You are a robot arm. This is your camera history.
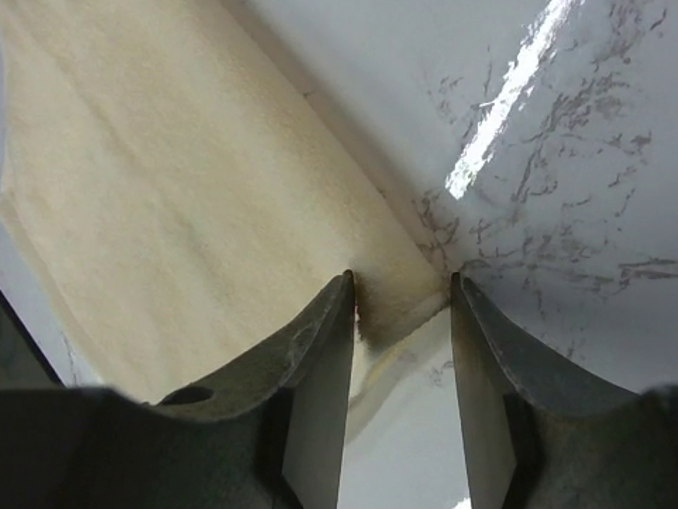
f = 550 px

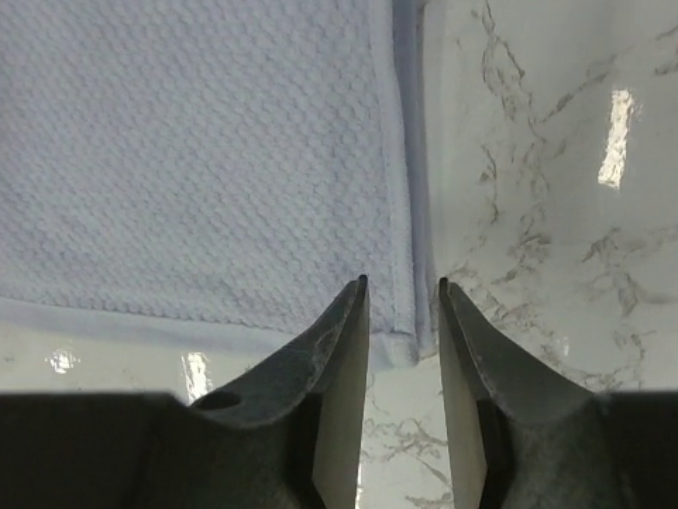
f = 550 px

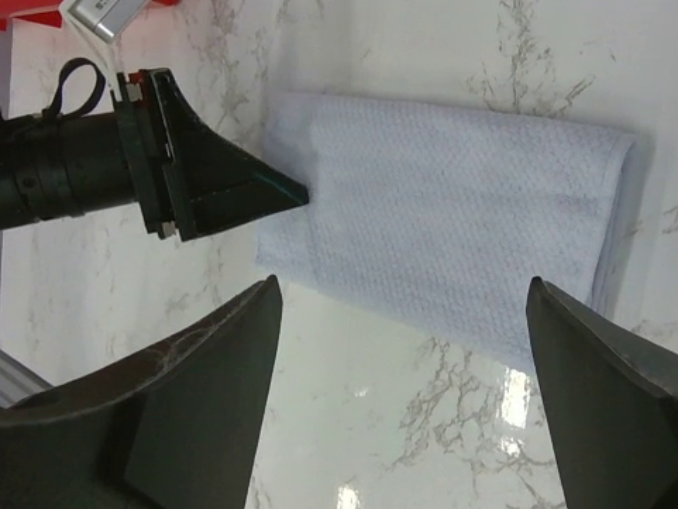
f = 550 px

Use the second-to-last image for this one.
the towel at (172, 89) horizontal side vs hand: left
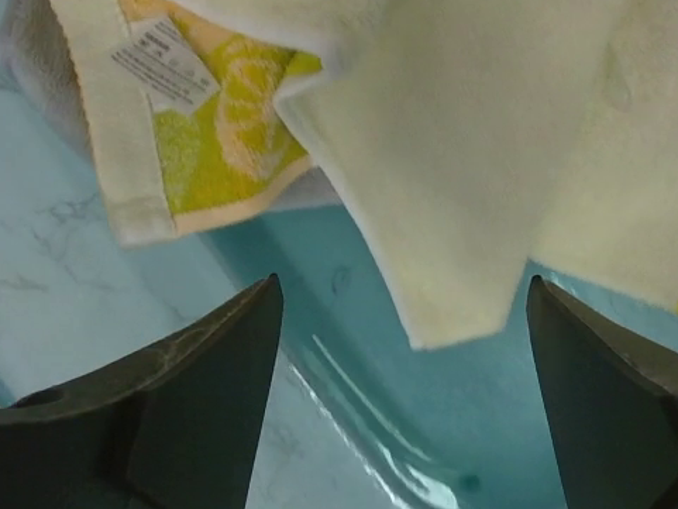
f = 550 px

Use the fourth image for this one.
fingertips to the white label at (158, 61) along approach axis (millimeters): 71
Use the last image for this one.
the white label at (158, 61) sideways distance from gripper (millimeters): left by 77
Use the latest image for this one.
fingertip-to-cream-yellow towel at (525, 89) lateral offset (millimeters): right by 40
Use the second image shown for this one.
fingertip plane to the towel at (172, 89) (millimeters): 71
